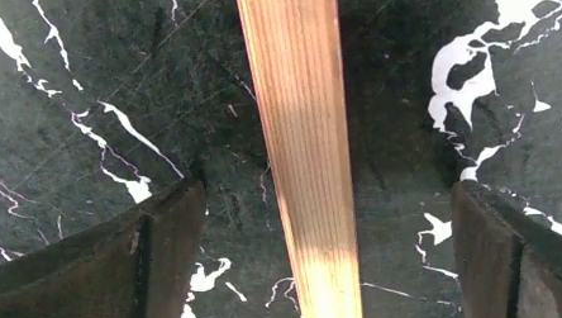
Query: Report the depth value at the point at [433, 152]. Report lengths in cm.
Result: 14.2 centimetres.
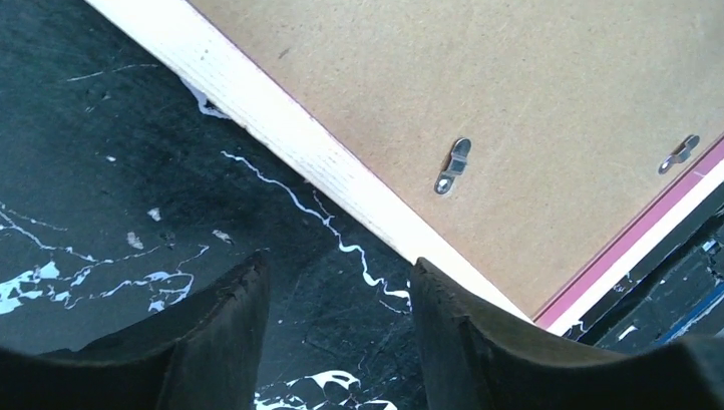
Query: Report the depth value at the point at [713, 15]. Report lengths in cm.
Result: 18.4 centimetres.
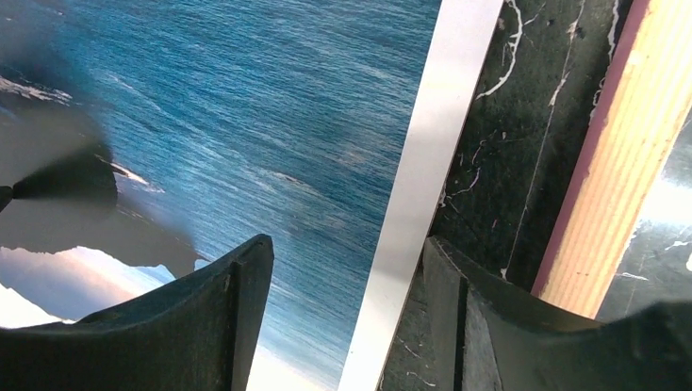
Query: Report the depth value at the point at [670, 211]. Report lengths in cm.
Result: 11.1 centimetres.
